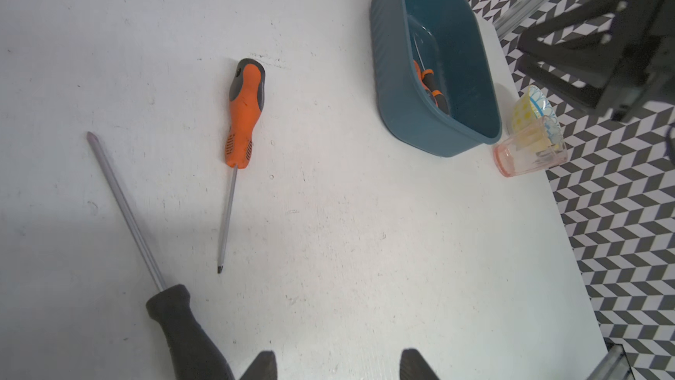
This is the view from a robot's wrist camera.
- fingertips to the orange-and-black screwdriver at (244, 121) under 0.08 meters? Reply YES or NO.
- NO
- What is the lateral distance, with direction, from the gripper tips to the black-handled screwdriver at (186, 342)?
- Looks like 0.073 meters left.
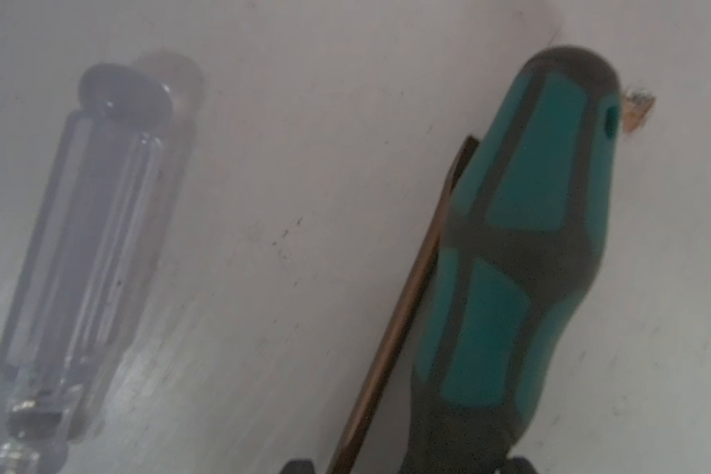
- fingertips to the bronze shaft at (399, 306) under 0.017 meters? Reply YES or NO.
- NO
